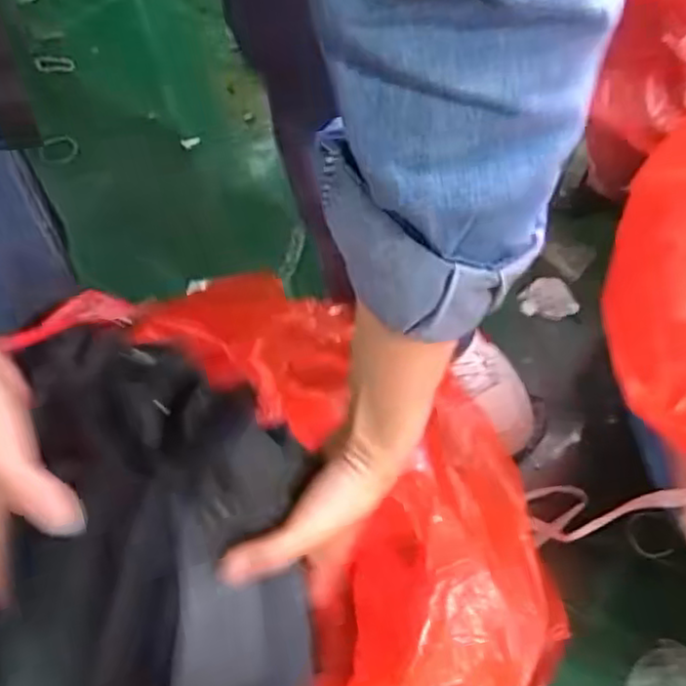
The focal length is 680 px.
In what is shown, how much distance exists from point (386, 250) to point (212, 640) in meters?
0.218

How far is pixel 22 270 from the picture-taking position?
0.588 metres

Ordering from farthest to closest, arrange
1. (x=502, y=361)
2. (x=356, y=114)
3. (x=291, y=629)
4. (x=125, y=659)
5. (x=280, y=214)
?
(x=280, y=214) → (x=502, y=361) → (x=291, y=629) → (x=125, y=659) → (x=356, y=114)

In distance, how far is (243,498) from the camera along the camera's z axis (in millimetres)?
366

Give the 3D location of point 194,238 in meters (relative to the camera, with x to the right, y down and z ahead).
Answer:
(-0.342, -0.239, 1.694)

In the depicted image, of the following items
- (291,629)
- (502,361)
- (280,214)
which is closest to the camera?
(291,629)

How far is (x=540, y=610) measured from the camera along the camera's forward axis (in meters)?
0.408

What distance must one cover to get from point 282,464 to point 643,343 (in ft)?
0.664

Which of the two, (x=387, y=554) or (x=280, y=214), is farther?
(x=280, y=214)

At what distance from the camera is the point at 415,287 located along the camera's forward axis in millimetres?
302

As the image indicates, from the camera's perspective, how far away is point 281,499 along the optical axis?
0.372 meters

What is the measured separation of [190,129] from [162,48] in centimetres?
18.5

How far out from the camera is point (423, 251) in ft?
0.963

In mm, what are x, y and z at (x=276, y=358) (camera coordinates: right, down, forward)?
(-56, 15, 606)

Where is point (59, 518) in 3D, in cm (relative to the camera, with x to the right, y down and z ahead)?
(-13.7, 8.6, 34.2)

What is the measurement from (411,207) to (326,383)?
342 millimetres

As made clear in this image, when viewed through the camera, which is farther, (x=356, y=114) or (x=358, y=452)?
(x=358, y=452)

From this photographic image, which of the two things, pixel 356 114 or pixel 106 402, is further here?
pixel 106 402

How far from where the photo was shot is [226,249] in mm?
1761

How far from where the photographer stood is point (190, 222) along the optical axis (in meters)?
1.700

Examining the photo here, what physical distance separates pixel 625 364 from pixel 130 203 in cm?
133.7

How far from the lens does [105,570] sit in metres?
0.340

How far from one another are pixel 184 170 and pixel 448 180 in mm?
1550
